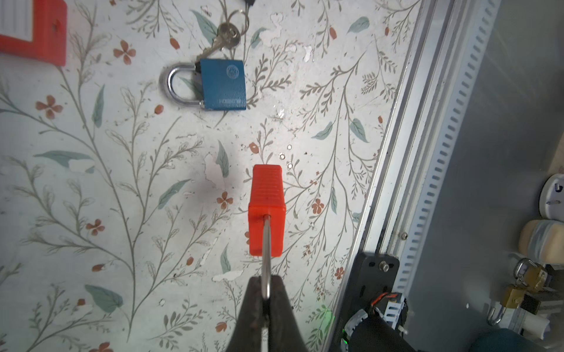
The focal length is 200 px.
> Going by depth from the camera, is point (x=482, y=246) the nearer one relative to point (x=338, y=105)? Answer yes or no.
no
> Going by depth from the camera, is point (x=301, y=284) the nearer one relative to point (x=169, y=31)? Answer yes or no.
no
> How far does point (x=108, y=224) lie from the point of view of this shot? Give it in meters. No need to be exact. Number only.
0.16
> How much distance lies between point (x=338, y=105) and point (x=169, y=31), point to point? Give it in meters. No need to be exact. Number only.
0.17
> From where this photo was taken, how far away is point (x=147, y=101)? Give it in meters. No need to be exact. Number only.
0.16
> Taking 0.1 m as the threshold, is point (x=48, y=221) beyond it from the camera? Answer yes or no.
yes
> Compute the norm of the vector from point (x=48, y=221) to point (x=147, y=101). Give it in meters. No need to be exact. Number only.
0.11
